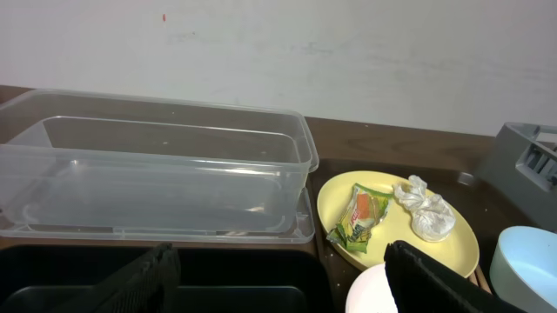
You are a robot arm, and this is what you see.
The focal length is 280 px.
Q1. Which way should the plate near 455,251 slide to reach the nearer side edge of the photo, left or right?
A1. Right.

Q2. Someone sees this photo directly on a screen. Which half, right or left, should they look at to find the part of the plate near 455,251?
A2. Right.

